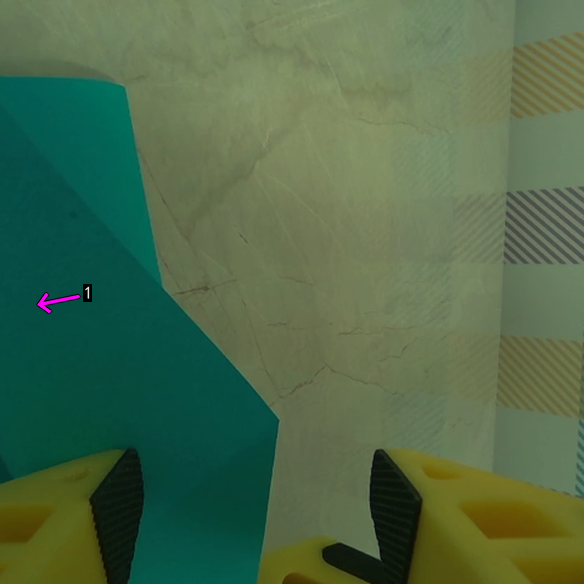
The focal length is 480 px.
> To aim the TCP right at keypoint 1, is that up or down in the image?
up
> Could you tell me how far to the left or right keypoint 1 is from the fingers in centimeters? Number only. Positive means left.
3.9
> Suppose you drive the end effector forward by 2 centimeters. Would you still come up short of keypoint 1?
no
